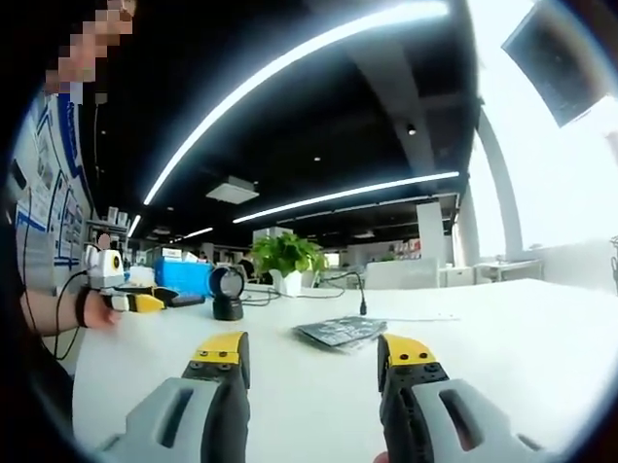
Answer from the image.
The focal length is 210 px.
the camera and the surface at column 173, row 368 less than 10 centimetres apart? (Y/N)
N

Given the surface at column 367, row 170 and the surface at column 244, row 195, return the one closer to the camera.
the surface at column 367, row 170

Report the depth value at the surface at column 219, row 357. Roughly is fine. Write numbers in words.
seven centimetres

At what distance from the camera does the surface at column 241, row 145 appear? Roughly is fine. Write numbers in words.
two hundred ninety-two centimetres

distance from the surface at column 173, row 368 to the surface at column 479, row 150? Roughly is fine. Write numbers in words.
three hundred sixty-four centimetres

Under 100 centimetres from the camera, the surface at column 479, row 150? (Y/N)
N

